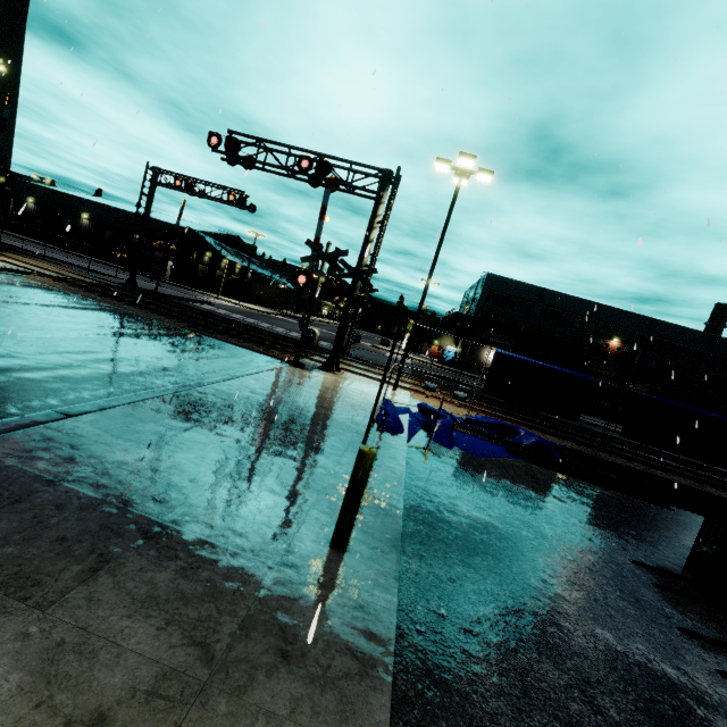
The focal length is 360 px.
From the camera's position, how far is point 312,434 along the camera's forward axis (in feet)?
25.0

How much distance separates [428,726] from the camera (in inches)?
106

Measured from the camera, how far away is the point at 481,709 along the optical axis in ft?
9.62

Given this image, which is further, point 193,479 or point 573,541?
point 573,541

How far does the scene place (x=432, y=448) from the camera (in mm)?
9750

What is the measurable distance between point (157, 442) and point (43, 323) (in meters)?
9.00

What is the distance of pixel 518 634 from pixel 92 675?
3837mm

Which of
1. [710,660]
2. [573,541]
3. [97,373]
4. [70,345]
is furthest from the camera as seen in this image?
[70,345]

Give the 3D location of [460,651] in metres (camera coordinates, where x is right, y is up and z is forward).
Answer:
(0.92, -2.72, 3.44)

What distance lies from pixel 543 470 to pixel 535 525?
4.61 meters

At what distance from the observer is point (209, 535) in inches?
148

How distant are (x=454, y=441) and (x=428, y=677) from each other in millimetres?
8219

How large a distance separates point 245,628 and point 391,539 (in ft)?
7.33

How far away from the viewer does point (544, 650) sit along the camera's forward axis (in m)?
3.77

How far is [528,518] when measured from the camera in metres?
7.02

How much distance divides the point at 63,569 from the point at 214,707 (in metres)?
1.66

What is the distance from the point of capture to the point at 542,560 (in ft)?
18.3

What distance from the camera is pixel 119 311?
663 inches

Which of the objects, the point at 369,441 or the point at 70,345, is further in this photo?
the point at 70,345

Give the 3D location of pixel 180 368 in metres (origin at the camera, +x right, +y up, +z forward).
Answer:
(-5.30, -0.15, 10.51)

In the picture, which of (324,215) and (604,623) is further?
(324,215)

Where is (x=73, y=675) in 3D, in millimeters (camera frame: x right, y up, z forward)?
(-1770, -1902, 2217)

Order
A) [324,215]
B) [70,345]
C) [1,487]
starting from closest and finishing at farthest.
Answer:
1. [1,487]
2. [70,345]
3. [324,215]
